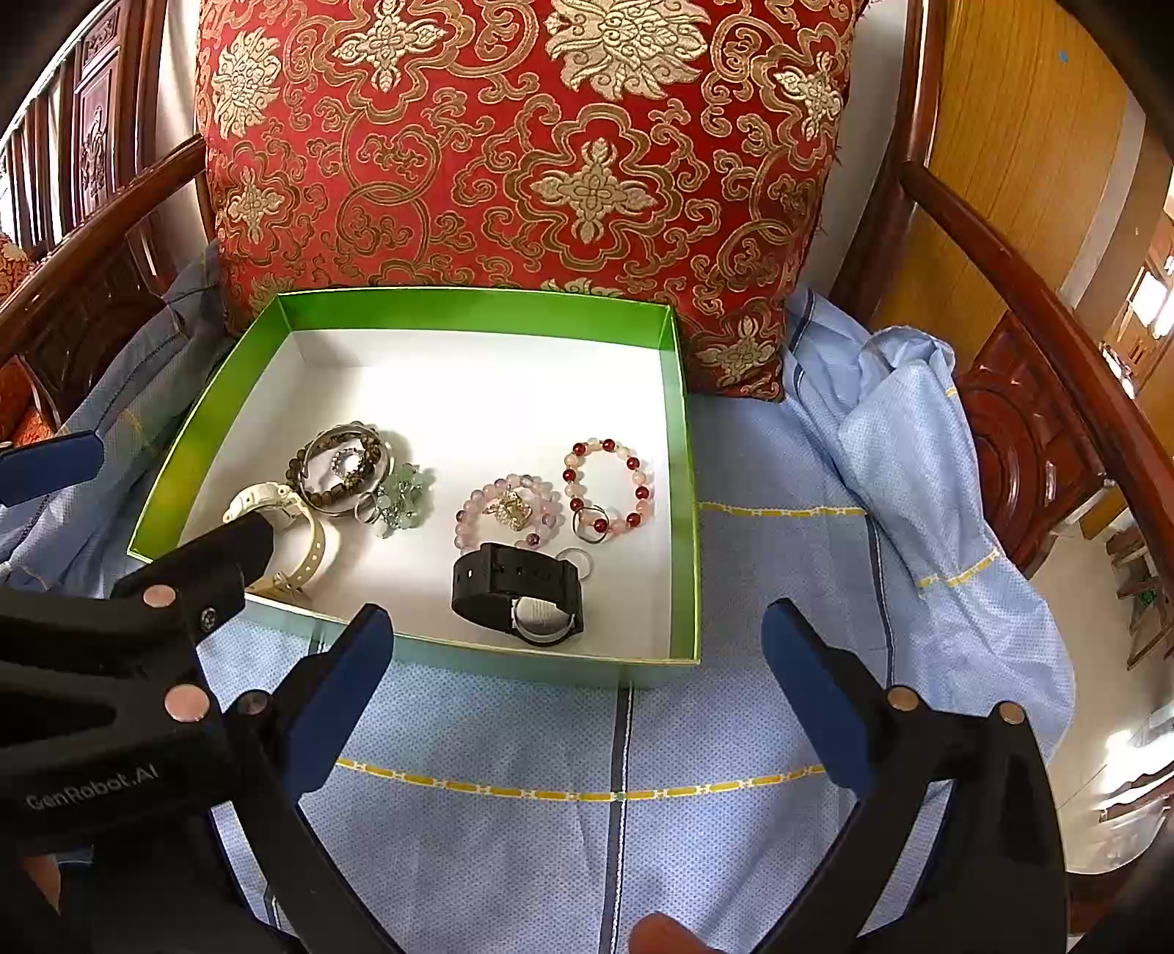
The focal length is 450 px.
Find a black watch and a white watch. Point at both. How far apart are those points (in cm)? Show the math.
Black watch: pixel (522, 592), depth ≈ 16.7 cm
White watch: pixel (292, 528), depth ≈ 23.3 cm
Difference across the image ≈ 15.3 cm
Depth difference = 23.3 - 16.7 = 6.6 cm
Straight-line distance = sqrt(difference across the image^2 + depth difference^2) = sqrt(15.3^2 + 6.6^2) = 16.7 cm
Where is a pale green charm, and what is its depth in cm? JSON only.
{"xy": [400, 503], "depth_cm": 24.5}
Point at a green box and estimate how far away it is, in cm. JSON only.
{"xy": [680, 470], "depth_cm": 20.6}
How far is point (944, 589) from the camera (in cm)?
20.4
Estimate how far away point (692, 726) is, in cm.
19.4
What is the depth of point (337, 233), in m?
0.218
